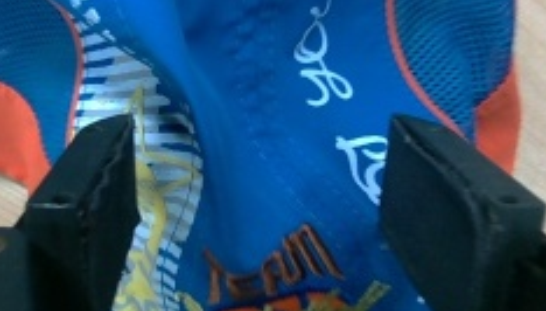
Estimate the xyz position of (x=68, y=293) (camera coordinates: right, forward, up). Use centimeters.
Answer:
(-2.8, 6.8, -1.9)

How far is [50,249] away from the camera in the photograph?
0.066 meters

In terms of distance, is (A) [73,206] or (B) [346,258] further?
(B) [346,258]

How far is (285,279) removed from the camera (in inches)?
4.87

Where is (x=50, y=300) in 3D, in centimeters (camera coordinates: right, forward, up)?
(-3.1, 6.8, -2.0)

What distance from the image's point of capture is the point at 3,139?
0.155 metres

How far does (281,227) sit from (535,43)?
0.442 feet

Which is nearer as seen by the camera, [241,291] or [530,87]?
[241,291]

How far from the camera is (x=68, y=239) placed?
2.57 inches

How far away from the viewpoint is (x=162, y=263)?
122 mm

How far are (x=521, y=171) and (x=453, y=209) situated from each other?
0.410 feet

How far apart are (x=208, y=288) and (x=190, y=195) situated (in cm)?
3.3

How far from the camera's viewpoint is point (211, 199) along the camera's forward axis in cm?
10.3

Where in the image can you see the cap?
(250, 73)

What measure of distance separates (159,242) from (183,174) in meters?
0.027

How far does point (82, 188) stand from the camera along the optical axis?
69mm

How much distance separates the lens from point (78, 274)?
0.067m

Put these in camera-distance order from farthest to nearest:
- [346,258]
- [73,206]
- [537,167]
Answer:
[537,167] > [346,258] > [73,206]
